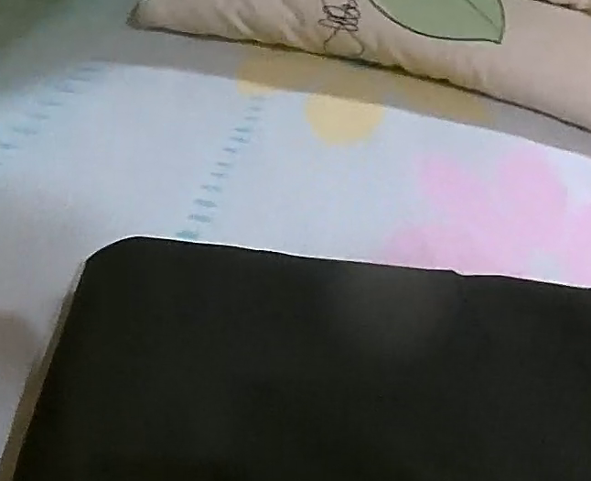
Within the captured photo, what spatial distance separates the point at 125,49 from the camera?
0.628 m

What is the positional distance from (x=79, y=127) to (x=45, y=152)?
42 mm

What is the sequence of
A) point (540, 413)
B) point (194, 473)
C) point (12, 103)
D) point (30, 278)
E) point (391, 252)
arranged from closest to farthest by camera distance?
point (194, 473) → point (540, 413) → point (30, 278) → point (391, 252) → point (12, 103)

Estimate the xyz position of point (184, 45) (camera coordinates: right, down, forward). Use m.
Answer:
(-0.104, -0.195, 0.647)

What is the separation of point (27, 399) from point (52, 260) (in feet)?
0.343

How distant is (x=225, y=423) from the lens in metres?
0.255

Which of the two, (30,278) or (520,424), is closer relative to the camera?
(520,424)

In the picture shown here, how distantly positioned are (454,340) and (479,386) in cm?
2.7

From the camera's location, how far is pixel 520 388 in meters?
0.291

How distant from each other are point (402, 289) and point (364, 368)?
0.056 metres

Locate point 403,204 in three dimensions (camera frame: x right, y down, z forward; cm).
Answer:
(7.5, -2.6, 46.9)

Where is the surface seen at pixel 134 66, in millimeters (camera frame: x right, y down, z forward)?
(-142, -164, 600)

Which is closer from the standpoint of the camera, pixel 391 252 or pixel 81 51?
pixel 391 252

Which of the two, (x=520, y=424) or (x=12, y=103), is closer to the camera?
(x=520, y=424)

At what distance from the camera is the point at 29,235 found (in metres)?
0.388

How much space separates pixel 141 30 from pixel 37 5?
0.521 feet

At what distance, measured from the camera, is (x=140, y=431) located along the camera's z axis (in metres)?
0.245

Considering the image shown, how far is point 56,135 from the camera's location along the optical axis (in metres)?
0.488

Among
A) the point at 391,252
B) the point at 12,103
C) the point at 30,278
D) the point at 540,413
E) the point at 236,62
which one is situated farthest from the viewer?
the point at 236,62

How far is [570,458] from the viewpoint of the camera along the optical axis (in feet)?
0.867

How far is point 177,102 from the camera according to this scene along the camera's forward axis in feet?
1.795

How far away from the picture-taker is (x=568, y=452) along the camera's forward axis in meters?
0.266

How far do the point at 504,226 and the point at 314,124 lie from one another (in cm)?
17.1
